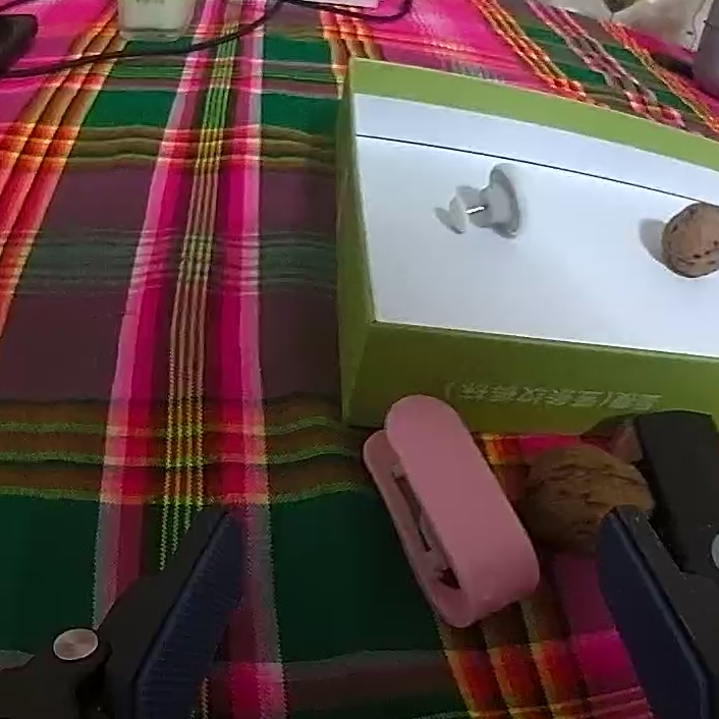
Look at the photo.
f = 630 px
If this photo were rotated 90 degrees clockwise, would the pink stapler be below or above the walnut?
1: above
2: below
1
In an unaltered print of this photo, which half, right or left, should you tell a friend to check for the walnut?
1: left
2: right
2
Turn the image a quarter turn counterclockwise. Which of the walnut or the pink stapler would then be further right?
1: the walnut
2: the pink stapler
2
Cropping in from just one edge, from which edge, bottom or top, would the pink stapler survive longer than the walnut?
1: top
2: bottom
1
Suppose the lens is sharp at the distance of the pink stapler. Is the walnut blurry from being in front of the focus or behind the focus?
1: behind the focus
2: in front of the focus
1
